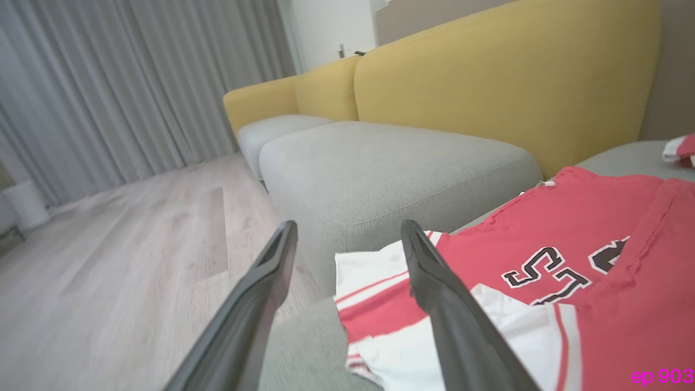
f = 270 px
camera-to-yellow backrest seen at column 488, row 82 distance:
718 millimetres
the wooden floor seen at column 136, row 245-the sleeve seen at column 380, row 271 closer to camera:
The sleeve
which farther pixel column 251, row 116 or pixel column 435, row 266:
Pixel column 251, row 116
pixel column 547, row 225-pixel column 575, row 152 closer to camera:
Pixel column 547, row 225
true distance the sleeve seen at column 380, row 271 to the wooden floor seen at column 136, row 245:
1561 millimetres
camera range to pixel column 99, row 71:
2421 millimetres
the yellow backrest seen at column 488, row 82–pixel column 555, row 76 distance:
171 millimetres
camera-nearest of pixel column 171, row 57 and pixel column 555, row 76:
Pixel column 555, row 76
